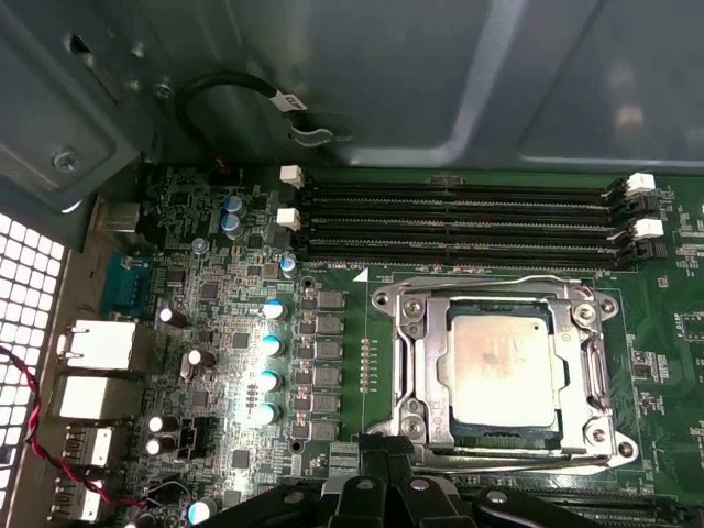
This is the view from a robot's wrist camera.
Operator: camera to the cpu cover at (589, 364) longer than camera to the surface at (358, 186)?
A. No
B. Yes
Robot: A.
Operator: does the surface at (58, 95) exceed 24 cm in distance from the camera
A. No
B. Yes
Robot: A.
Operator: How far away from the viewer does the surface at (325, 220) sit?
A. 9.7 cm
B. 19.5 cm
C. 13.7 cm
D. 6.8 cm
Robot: B.
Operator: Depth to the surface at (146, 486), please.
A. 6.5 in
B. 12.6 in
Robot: A.
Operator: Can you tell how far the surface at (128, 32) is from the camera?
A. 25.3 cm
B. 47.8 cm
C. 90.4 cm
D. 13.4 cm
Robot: D.
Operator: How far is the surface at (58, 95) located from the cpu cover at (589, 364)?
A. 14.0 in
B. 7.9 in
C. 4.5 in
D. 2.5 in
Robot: B.
